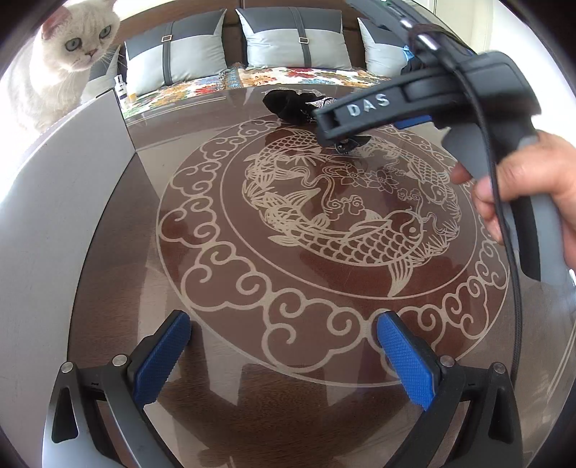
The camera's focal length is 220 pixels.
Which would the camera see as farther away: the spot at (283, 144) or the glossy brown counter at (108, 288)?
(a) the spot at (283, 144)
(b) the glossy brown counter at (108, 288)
(a) the spot at (283, 144)
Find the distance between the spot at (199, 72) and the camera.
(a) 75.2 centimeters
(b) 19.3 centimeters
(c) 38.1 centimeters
(a) 75.2 centimeters
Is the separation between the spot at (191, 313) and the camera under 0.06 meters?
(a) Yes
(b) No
(b) No
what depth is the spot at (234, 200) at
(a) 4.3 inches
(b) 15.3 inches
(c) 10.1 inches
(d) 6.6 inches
(d) 6.6 inches
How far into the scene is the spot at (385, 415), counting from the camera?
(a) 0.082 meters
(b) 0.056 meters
(a) 0.082 meters
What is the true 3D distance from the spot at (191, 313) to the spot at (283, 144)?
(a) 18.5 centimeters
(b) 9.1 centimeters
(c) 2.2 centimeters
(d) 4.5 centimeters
(a) 18.5 centimeters
